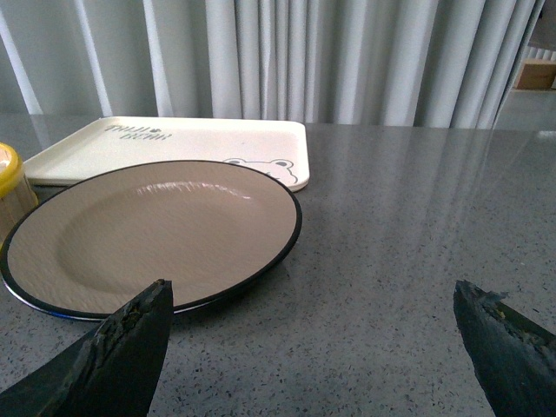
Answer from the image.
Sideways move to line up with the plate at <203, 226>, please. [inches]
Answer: left: 3.1
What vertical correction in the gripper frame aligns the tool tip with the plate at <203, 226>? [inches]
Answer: down: 4.1
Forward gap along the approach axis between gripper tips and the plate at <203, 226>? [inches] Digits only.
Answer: 7.8
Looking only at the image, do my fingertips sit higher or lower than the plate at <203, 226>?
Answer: lower
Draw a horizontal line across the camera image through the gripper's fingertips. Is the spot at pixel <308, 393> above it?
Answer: no
